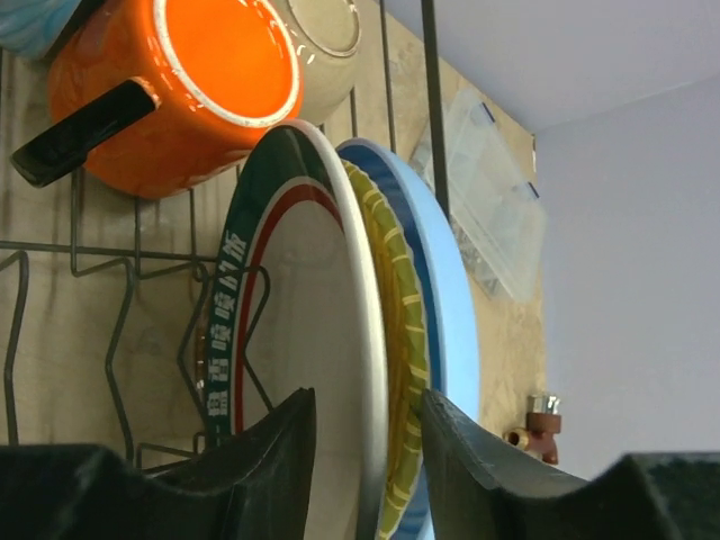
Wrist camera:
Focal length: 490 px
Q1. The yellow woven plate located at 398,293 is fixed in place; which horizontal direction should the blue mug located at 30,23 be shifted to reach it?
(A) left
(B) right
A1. B

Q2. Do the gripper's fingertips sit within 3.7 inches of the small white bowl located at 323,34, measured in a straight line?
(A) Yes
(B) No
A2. B

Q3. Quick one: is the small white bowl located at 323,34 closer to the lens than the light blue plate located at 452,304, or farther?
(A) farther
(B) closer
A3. A

